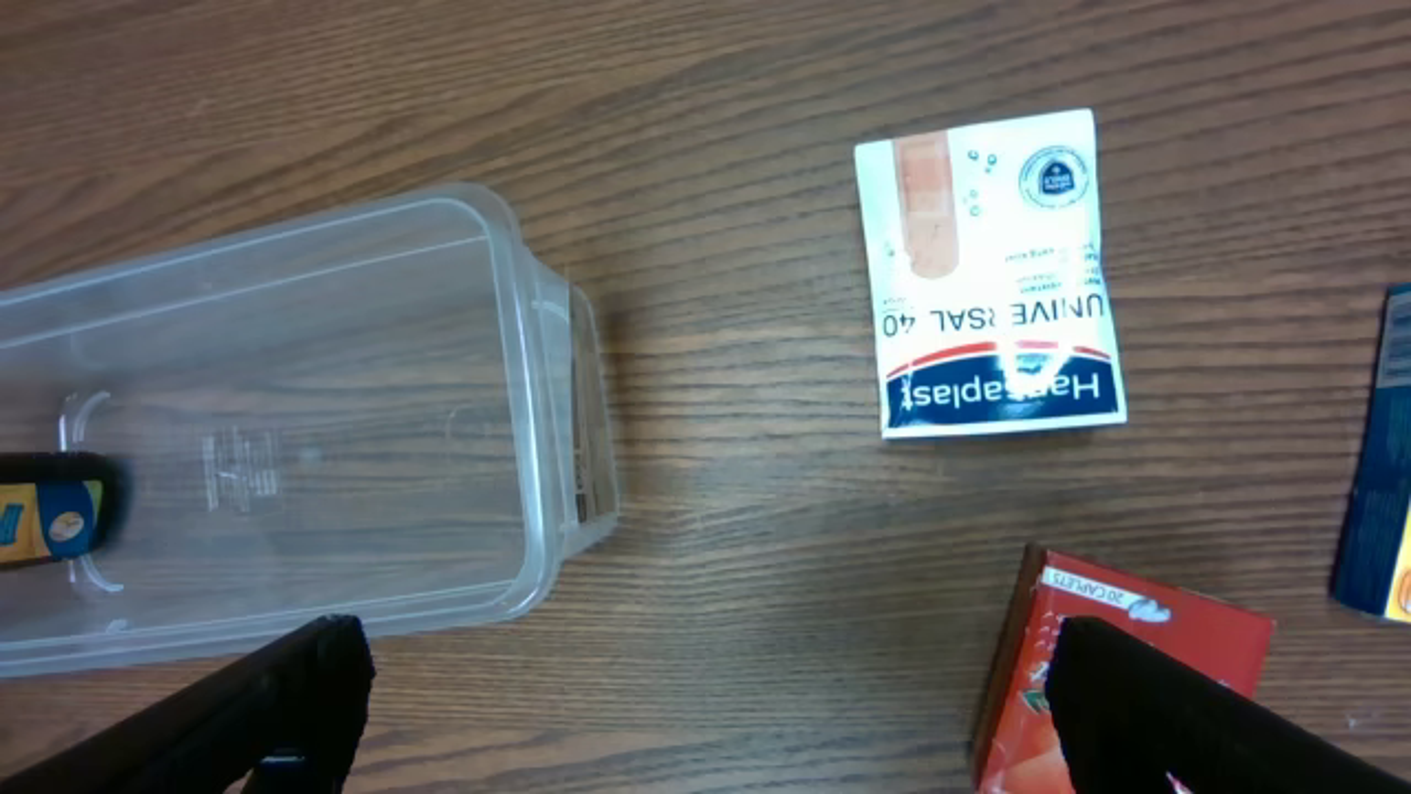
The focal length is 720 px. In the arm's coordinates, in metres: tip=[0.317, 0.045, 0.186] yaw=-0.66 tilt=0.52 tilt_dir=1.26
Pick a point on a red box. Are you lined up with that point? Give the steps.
Red box: at (1193, 627)
Spot straight below the gripper: (795, 507)
Offset right in the image ≈ 0.128 m
Offset up in the image ≈ -0.031 m
Image right, in the arm's axes = (cos(yaw), sin(yaw)) = (cos(-0.66), sin(-0.66)) = (0.790, -0.613)
Image up, in the arm's axes = (-sin(yaw), cos(yaw)) = (0.613, 0.790)
Move = offset right * image right + offset up * image up = 0.128 * (0.790, -0.613) + (-0.031) * (0.613, 0.790) = (0.082, -0.103) m
New position = tip + move = (0.317, 0.045) + (0.082, -0.103) = (0.399, -0.058) m
Distance to move = sqrt(0.082^2 + (-0.103)^2) = 0.132 m
Lined up (within 0.02 m)? 0.132 >= 0.02, so no
